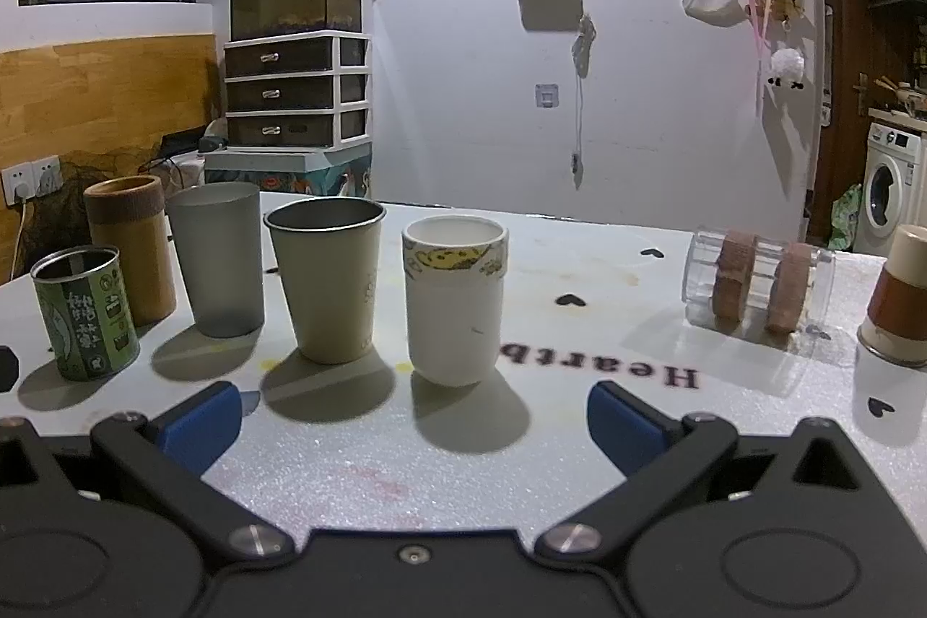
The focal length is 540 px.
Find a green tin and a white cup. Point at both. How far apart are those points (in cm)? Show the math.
Green tin: at (86, 312), depth ≈ 32.2 cm
White cup: at (455, 297), depth ≈ 30.6 cm
Offset across the image ≈ 25.3 cm
Depth offset = 32.2 - 30.6 = 1.6 cm
Total distance = √(offset across the image² + depth offset²) = √(25.3² + 1.6²) = 25.4 cm
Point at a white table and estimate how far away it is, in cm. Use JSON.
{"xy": [552, 445], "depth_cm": 28.0}
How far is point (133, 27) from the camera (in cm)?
122.5
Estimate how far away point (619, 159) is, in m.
1.185
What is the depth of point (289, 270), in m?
0.346
